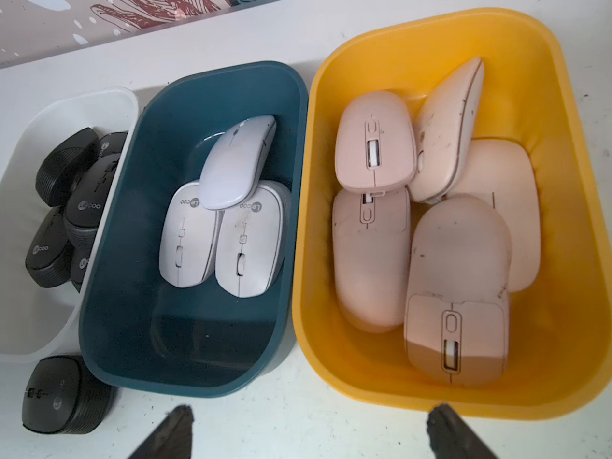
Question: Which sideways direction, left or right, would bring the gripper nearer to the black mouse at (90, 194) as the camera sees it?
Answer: left

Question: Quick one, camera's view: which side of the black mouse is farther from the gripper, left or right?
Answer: left

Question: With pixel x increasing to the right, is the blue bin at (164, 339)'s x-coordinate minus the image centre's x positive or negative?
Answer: negative

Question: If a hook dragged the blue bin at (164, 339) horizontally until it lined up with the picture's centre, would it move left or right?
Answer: right

